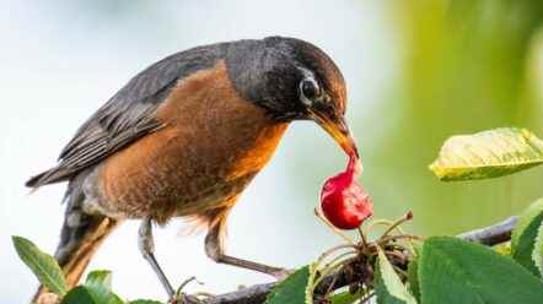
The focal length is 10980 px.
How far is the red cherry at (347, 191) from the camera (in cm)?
422.8
